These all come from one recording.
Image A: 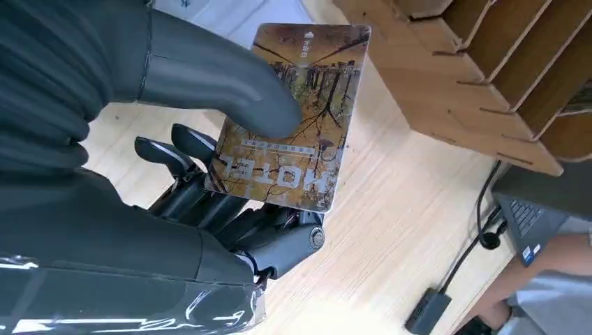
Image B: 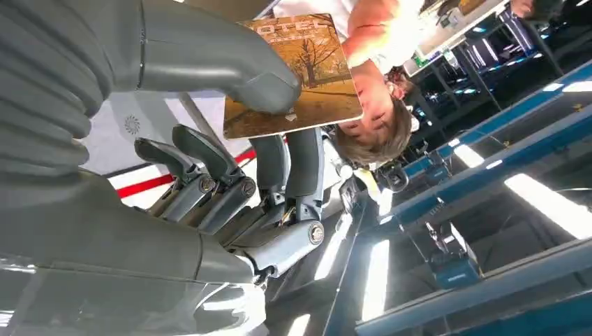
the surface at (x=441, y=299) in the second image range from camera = 205.4cm
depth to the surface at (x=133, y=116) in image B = 143.6cm
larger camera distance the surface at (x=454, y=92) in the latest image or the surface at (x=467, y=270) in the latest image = the surface at (x=454, y=92) in the latest image
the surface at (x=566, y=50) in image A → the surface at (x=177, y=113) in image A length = 28.5cm
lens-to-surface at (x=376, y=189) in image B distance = 212.8cm
